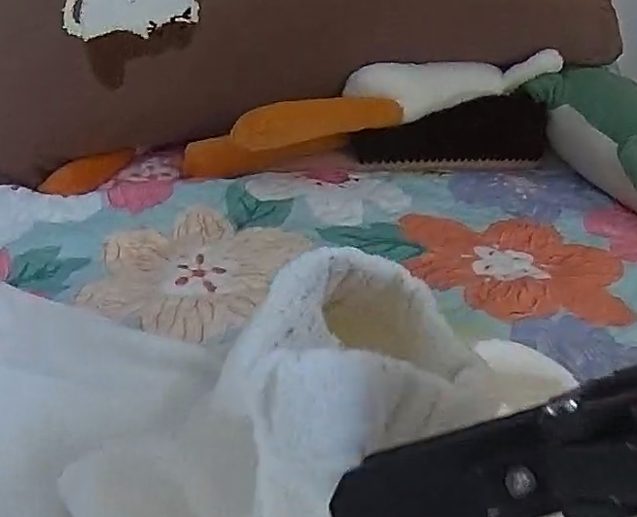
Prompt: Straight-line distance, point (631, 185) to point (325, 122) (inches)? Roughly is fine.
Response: About 11 inches.

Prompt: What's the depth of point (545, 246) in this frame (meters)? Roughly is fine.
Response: About 0.56 meters.

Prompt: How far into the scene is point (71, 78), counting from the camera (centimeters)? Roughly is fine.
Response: About 59 centimeters.

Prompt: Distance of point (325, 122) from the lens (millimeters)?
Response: About 587 millimeters.

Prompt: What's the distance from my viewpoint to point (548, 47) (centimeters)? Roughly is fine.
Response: About 68 centimeters.

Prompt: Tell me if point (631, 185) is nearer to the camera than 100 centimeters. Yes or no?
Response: Yes.

